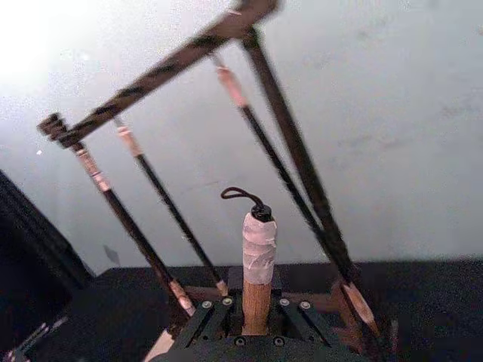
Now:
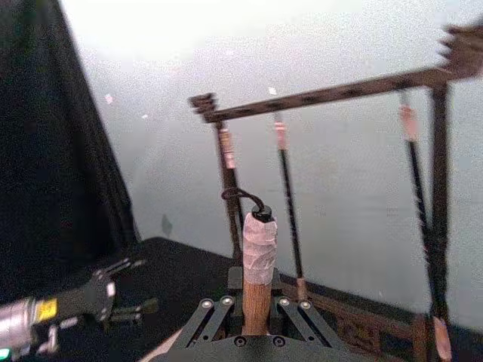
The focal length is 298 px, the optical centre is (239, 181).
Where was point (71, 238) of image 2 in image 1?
[14, 306]
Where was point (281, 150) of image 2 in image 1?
[139, 156]
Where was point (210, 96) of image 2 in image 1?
[56, 116]
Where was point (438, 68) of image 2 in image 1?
[234, 12]
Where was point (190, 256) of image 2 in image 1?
[142, 279]
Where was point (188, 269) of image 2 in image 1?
[141, 295]
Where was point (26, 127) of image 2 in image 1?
out of view
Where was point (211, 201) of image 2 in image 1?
[140, 217]
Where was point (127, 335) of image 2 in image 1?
out of view
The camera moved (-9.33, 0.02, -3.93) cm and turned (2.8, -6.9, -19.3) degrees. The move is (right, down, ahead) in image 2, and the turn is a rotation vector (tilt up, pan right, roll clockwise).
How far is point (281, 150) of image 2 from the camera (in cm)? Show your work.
Match in image 1: (139, 156)
Lens distortion: small
With the camera's turn undone = (139, 156) rotated by (-2.8, 6.9, 19.3) degrees = (188, 146)
Parallax in x = 188 - 281 = -93 px
Pixels from centre = 188 - 239 = -51 px
Depth = (focal length × move right - pixels from centre × move ahead) / parallax = (298 × (-9.33) - (-51) × (-3.93)) / (-93) = (-2780.34 - 200.43) / (-93) = -2980.77 / (-93) = 32.1 cm
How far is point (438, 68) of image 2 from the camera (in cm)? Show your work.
Match in image 1: (234, 12)
Lens distortion: small
With the camera's turn undone = (234, 12) rotated by (-2.8, 6.9, 19.3) degrees = (322, 42)
Parallax in x = 322 - 438 = -116 px
Pixels from centre = 322 - 239 = 83 px
Depth = (focal length × move right - pixels from centre × move ahead) / parallax = (298 × (-9.33) - 83 × (-3.93)) / (-116) = (-2780.34 - (-326.19)) / (-116) = -2454.15 / (-116) = 21.2 cm
